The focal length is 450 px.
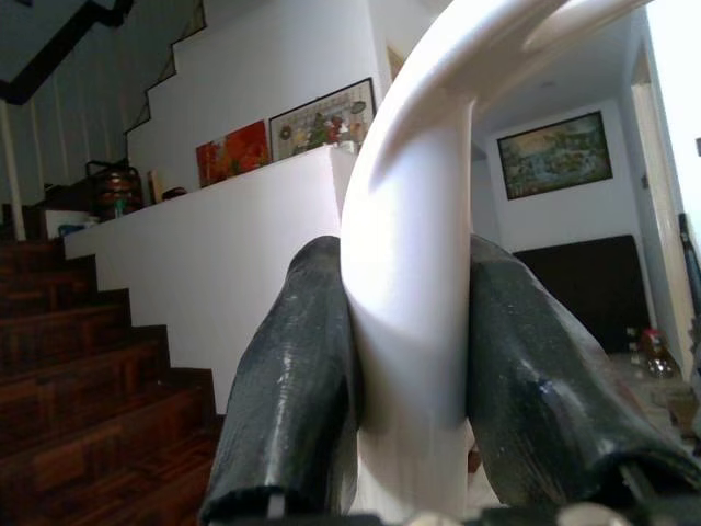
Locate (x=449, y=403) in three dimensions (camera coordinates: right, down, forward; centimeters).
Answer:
(1.6, 2.5, 7.2)

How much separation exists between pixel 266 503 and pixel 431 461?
0.096ft

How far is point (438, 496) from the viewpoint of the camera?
0.08 meters

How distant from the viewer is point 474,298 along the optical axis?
0.07m

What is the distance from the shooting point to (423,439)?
0.07 meters

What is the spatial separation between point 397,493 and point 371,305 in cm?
3.6

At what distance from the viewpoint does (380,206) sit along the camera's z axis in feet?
0.21

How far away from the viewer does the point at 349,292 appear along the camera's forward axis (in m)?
0.07

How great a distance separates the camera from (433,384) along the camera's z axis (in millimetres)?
71

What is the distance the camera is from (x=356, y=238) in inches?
2.67

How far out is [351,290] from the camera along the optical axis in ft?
0.23

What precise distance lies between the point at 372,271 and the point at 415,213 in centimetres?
1.1

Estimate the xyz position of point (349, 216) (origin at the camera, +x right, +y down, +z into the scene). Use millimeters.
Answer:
(0, -6, 69)

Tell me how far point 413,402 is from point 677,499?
0.175 feet

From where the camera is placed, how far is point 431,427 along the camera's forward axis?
0.07m

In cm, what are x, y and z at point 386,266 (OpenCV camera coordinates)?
(0.5, 0.2, 6.7)

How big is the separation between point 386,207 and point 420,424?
3.7 centimetres

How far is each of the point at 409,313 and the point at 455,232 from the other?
0.56 inches
